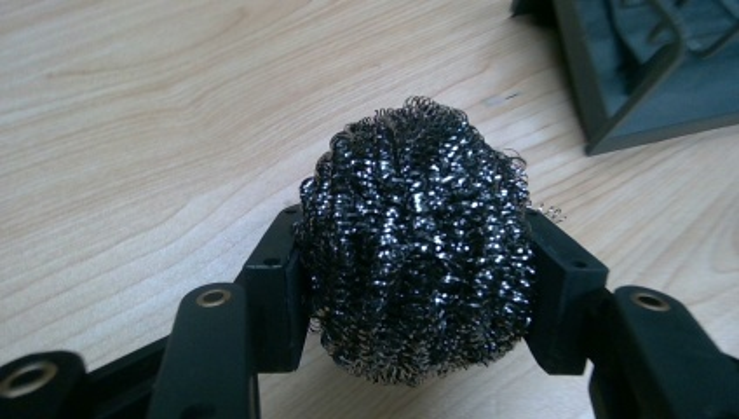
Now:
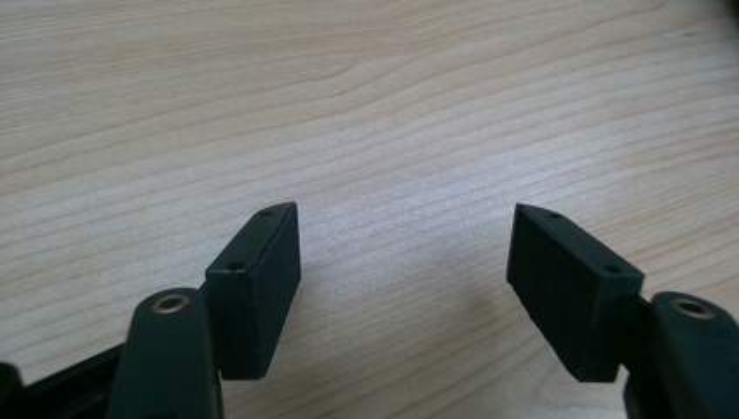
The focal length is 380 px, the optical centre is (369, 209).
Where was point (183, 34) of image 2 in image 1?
[4, 202]
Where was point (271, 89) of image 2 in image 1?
[103, 250]
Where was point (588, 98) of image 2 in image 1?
hidden
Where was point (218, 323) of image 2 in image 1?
on the gripper
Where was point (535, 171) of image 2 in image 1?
hidden
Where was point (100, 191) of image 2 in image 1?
out of view
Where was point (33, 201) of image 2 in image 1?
out of view
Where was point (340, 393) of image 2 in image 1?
out of view
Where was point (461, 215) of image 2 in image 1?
hidden
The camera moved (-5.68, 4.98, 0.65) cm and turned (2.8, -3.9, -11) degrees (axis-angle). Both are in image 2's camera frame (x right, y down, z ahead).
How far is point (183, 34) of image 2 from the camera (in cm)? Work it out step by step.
In image 1: (4, 202)
Lens distortion: small
Corrected for the turn = (4, 202) rotated by (-2.8, 3.9, 11) degrees = (58, 158)
Disparity in x = 58 - 183 = -125 px
Pixels from centre = 58 - 369 = -311 px
Depth = (focal length * move right - pixels from centre * move ahead) / disparity = (380 * (-5.68) - (-311) * 0.65) / (-125) = (-2158.4 - (-202.15)) / (-125) = -1956.25 / (-125) = 15.7 cm
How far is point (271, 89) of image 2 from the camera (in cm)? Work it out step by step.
In image 1: (103, 250)
Lens distortion: small
Corrected for the turn = (103, 250) rotated by (-2.8, 3.9, 11) degrees = (134, 219)
Disparity in x = 134 - 271 = -137 px
Pixels from centre = 134 - 369 = -235 px
Depth = (focal length * move right - pixels from centre * move ahead) / disparity = (380 * (-5.68) - (-235) * 0.65) / (-137) = (-2158.4 - (-152.75)) / (-137) = -2005.65 / (-137) = 14.6 cm
